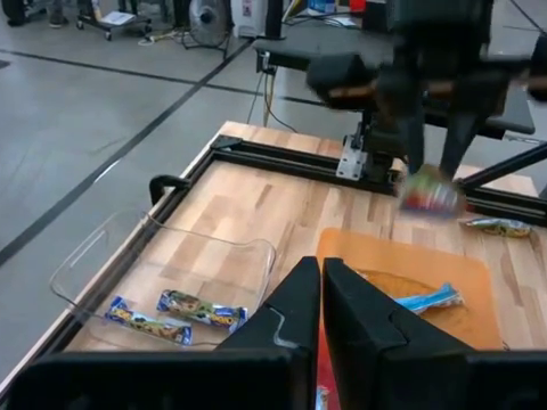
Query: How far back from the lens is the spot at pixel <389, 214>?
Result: 28.5 in
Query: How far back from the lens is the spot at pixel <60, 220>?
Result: 76.0 in
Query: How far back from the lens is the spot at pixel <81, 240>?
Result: 71.8 in
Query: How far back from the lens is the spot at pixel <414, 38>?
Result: 9.5 in
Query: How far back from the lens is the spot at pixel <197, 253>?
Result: 25.0 in
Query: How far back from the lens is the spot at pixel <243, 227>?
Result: 27.1 in
